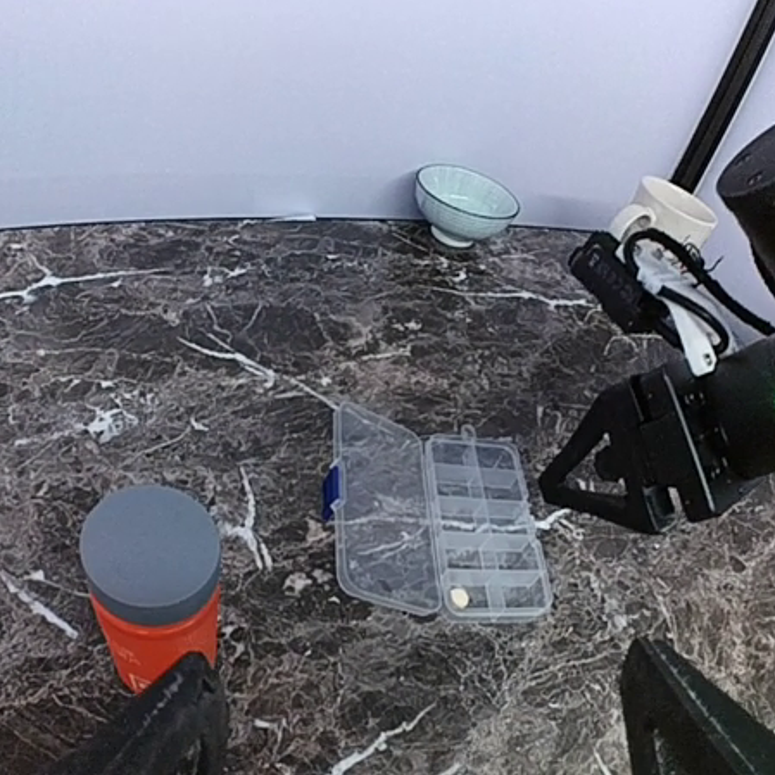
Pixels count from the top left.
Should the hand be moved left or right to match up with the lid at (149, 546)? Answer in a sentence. Relative to my fingers, the lid at (149, 546) is on my left.
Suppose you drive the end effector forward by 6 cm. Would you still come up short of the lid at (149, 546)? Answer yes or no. yes
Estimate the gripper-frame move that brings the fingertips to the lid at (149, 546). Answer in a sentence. In gripper coordinates, the offset from the fingertips to the lid at (149, 546) is 9.4 cm to the left, 4.5 cm down and 8.1 cm forward.
